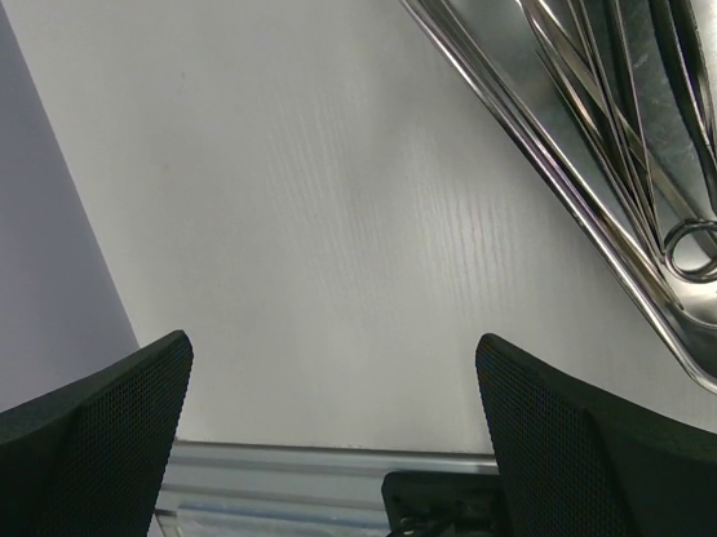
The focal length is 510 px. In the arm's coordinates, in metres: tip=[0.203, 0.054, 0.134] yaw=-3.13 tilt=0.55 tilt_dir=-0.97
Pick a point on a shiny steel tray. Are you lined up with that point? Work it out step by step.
Shiny steel tray: at (464, 3)
Going straight down, the gripper lands at: (414, 221)
Offset right in the image ≈ 0.015 m
Offset up in the image ≈ 0.099 m
Image right, in the arm's axes = (cos(yaw), sin(yaw)) = (cos(-3.13), sin(-3.13)) = (-1.000, -0.012)
Image up, in the arm's axes = (-sin(yaw), cos(yaw)) = (0.012, -1.000)
Move = offset right × image right + offset up × image up = 0.015 × (-1.000, -0.012) + 0.099 × (0.012, -1.000) = (-0.014, -0.099) m
New position = tip + move = (0.203, 0.054) + (-0.014, -0.099) = (0.189, -0.045) m
Distance to move = √((-0.014)² + (-0.099)²) = 0.100 m
Lined up (within 0.02 m)? 0.100 ≥ 0.02, so no
